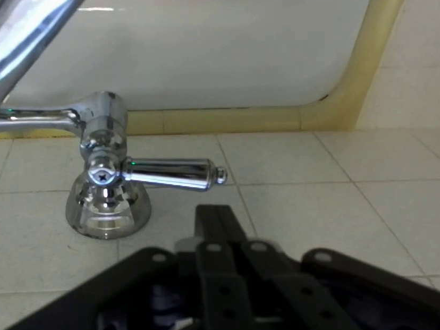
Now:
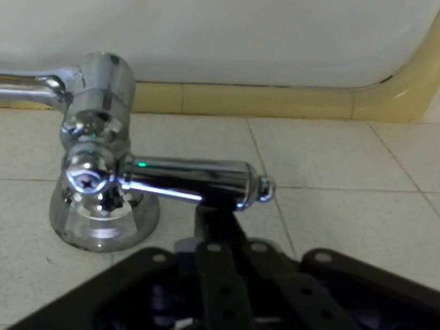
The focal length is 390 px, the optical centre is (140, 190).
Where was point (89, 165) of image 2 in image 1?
[102, 165]
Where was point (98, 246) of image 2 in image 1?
[105, 235]
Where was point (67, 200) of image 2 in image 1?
[81, 202]
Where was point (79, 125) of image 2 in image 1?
[92, 140]
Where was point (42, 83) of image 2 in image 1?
[65, 114]
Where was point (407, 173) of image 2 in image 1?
[343, 169]
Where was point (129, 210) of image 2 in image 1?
[127, 206]
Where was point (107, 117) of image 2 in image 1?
[111, 134]
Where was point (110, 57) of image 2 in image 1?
[108, 93]
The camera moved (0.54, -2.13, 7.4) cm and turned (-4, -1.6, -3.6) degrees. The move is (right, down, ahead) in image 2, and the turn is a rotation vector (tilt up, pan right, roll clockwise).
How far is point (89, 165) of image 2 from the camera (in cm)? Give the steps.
Same point in image 1: (102, 165)
Lens distortion: small
With the camera's turn undone = (102, 165) rotated by (4, 1.6, 3.6) degrees = (115, 136)
Disparity in y = 136 - 165 = -29 px
Pixels from centre = 136 - 190 = -54 px
Depth = (focal length · move down - pixels from centre · move ahead) / disparity = (390 · (-2.13) - (-54) · 7.4) / (-29) = (-830.7 - (-399.6)) / (-29) = -431.1 / (-29) = 14.9 cm
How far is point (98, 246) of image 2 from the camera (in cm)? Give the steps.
Same point in image 1: (105, 235)
Lens distortion: small
With the camera's turn undone = (105, 235) rotated by (4, 1.6, 3.6) degrees = (114, 206)
Disparity in y = 206 - 246 = -40 px
Pixels from centre = 206 - 190 = 16 px
Depth = (focal length · move down - pixels from centre · move ahead) / disparity = (390 · (-2.13) - 16 · 7.4) / (-40) = (-830.7 - 118.4) / (-40) = -949.1 / (-40) = 23.7 cm
